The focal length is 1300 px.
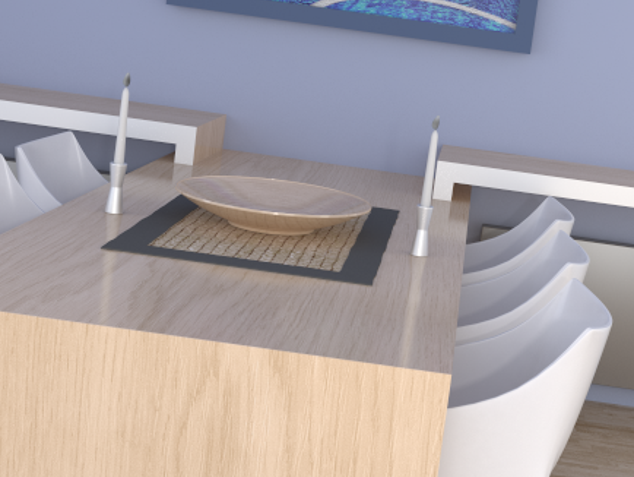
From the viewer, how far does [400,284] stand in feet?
9.34

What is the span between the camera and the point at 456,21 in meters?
4.34

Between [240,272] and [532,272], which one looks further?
[532,272]

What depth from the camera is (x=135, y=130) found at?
4155 millimetres

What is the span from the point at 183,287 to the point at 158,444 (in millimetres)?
393

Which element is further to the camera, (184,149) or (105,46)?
(105,46)

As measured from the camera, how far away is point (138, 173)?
388 cm

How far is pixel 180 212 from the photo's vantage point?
11.0ft

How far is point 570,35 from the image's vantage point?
436 cm

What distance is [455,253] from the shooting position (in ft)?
10.7

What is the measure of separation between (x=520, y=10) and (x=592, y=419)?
141 centimetres

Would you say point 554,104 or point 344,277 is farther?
point 554,104

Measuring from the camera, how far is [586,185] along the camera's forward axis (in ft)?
13.1

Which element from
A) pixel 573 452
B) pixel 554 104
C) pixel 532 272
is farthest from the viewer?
pixel 554 104

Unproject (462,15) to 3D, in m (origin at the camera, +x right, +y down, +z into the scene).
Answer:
(0.49, -0.75, 4.33)

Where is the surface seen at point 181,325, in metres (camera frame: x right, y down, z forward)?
(-0.24, 0.15, 2.34)

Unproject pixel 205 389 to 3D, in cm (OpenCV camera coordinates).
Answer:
(-19, 26, 229)

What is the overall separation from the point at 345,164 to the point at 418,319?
2.03 meters

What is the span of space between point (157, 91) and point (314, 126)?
0.56 meters

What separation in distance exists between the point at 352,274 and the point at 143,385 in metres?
0.71

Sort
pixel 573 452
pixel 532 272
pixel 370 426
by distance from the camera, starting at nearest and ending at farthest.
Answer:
pixel 370 426
pixel 532 272
pixel 573 452

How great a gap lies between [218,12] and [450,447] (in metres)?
2.48

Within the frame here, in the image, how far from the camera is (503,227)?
14.7 feet
